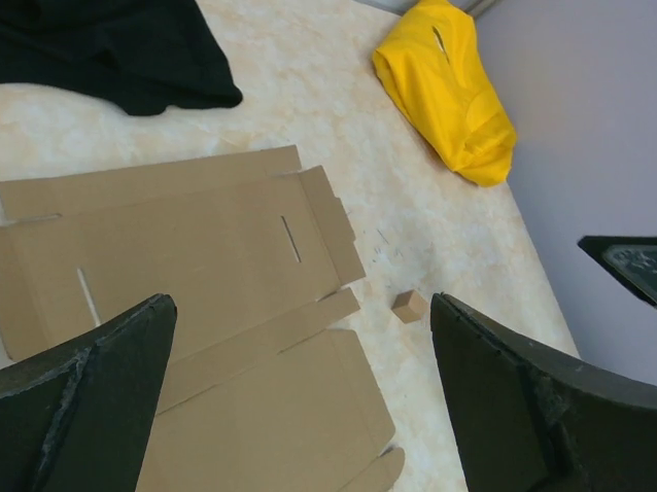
Question: Which side of the image, left or right, is nearer to the thin cardboard at [218, 231]?
Answer: left

Question: In a left-right mirrored copy of this photo, which side shows the thin cardboard at [218, 231], left or right?
Answer: right

